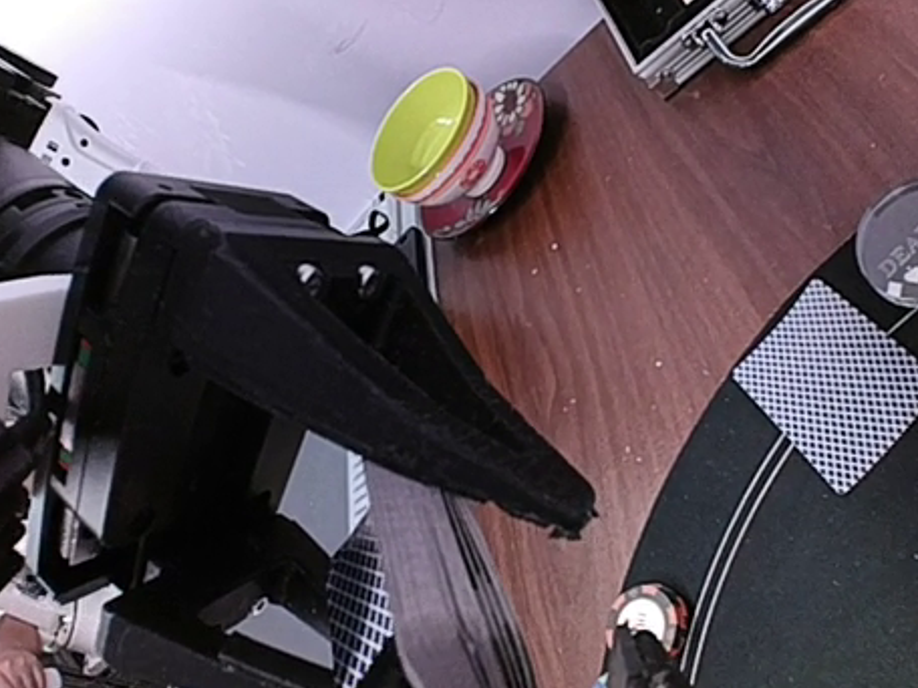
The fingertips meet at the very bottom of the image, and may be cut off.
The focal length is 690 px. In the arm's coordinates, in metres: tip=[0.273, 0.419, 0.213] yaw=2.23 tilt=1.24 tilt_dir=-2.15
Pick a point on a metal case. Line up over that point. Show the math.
Metal case: pixel (707, 31)
Going straight down, the gripper lands at: (890, 681)
Gap right in the image ≈ 0.022 m (as if seen from straight overhead; perspective puts the point's pixel left of the landing spot)
Gap up in the image ≈ 0.363 m
Image right, in the arm's axes = (cos(yaw), sin(yaw)) = (cos(2.23), sin(2.23)) = (-0.612, 0.790)
Image up, in the arm's axes = (-sin(yaw), cos(yaw)) = (-0.790, -0.612)
Move = gap right × image right + gap up × image up = 0.022 × (-0.612, 0.790) + 0.363 × (-0.790, -0.612) = (-0.300, -0.205) m
Goal = tip + move = (0.273, 0.419) + (-0.300, -0.205) = (-0.027, 0.214) m
Length of the move = √((-0.300)² + (-0.205)²) = 0.363 m
Lined up before the move (within 0.02 m)? 0.363 ≥ 0.02, so no
